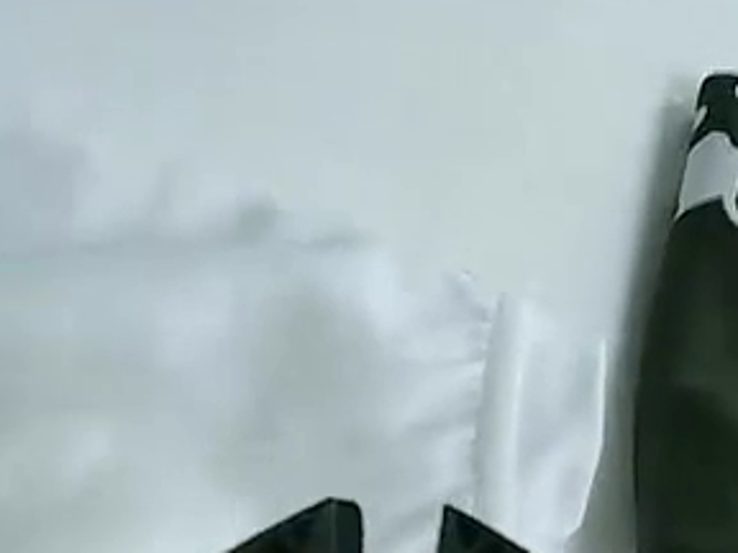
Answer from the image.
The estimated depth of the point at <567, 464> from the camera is 263 millimeters.
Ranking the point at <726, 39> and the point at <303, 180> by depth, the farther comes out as the point at <726, 39>.
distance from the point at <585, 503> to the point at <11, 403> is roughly 127 millimeters
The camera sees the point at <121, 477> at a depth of 240 millimeters.
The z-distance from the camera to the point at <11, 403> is 242 millimeters.
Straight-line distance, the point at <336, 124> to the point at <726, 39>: 122 millimeters.
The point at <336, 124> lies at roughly 291 millimeters from the camera.
